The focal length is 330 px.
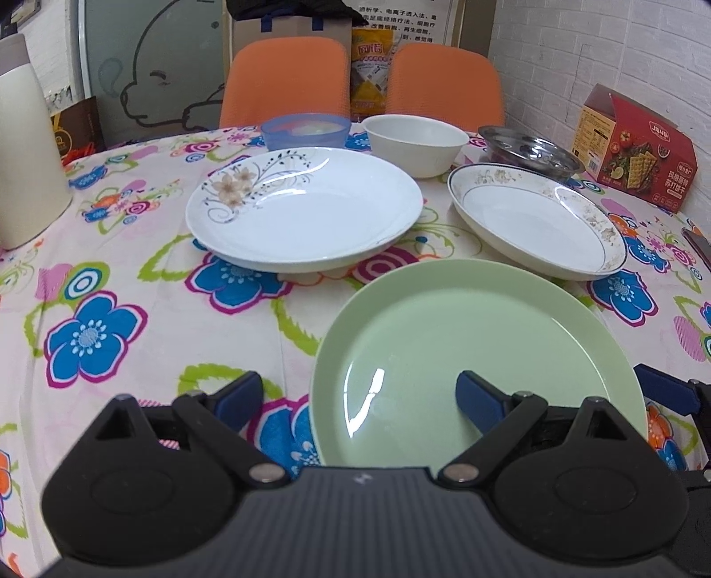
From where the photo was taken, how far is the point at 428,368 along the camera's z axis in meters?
0.17

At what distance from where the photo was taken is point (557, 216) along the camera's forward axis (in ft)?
0.97

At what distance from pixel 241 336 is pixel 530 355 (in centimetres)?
16.6

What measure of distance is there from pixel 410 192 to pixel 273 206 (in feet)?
0.38

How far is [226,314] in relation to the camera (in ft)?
0.60

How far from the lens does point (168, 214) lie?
0.26 m

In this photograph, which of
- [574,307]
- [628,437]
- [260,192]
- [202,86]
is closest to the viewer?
[628,437]

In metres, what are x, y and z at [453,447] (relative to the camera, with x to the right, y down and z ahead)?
(0.040, 0.070, 0.138)

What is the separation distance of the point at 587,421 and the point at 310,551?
7.8cm

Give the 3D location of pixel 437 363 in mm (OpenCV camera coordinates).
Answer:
(37, 36, 170)

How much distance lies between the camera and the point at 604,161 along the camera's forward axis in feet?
1.28

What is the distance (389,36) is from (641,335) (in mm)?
1332

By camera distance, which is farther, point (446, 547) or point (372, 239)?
point (372, 239)

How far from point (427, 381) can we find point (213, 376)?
4.32 inches

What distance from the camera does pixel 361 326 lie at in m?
0.17

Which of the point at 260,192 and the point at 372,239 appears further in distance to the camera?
the point at 260,192

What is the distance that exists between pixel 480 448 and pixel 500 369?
11.0 centimetres

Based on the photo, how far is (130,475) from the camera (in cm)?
4.7

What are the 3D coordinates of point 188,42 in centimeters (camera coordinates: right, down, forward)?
(-75.7, -107.2, 93.5)

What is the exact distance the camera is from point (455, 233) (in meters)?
0.26

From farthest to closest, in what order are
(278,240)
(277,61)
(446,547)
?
(277,61) > (278,240) > (446,547)

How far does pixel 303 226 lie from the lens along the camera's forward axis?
251 millimetres

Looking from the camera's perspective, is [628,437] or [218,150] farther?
[218,150]
